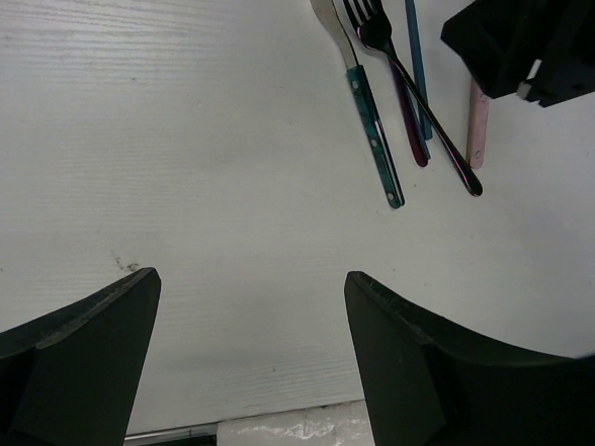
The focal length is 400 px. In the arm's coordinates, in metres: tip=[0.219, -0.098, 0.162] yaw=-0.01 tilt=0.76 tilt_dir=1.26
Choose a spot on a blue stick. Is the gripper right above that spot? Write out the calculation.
Blue stick: at (411, 14)
Where the gripper would land: (206, 223)
Error right in the image ≈ 0.155 m
Error up in the image ≈ 0.155 m
Image right, in the arm's axes = (cos(yaw), sin(yaw)) = (cos(-0.01), sin(-0.01)) = (1.000, -0.010)
Image up, in the arm's axes = (-sin(yaw), cos(yaw)) = (0.010, 1.000)
Move = error right * image right + error up * image up = 0.155 * (1.000, -0.010) + 0.155 * (0.010, 1.000) = (0.157, 0.153) m
Goal = tip + move = (0.219, -0.098) + (0.157, 0.153) = (0.376, 0.055) m
Distance to move = sqrt(0.157^2 + 0.153^2) = 0.219 m
Lined up (within 0.02 m)? 0.219 >= 0.02, so no
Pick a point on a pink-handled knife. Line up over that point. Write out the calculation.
Pink-handled knife: at (479, 107)
Where the gripper would land: (206, 223)
Error right in the image ≈ 0.220 m
Error up in the image ≈ 0.089 m
Image right, in the arm's axes = (cos(yaw), sin(yaw)) = (cos(-0.01), sin(-0.01)) = (1.000, -0.010)
Image up, in the arm's axes = (-sin(yaw), cos(yaw)) = (0.010, 1.000)
Move = error right * image right + error up * image up = 0.220 * (1.000, -0.010) + 0.089 * (0.010, 1.000) = (0.221, 0.087) m
Goal = tip + move = (0.219, -0.098) + (0.221, 0.087) = (0.440, -0.011) m
Distance to move = sqrt(0.221^2 + 0.087^2) = 0.238 m
Lined up to begin with (within 0.02 m)? 0.238 >= 0.02, so no
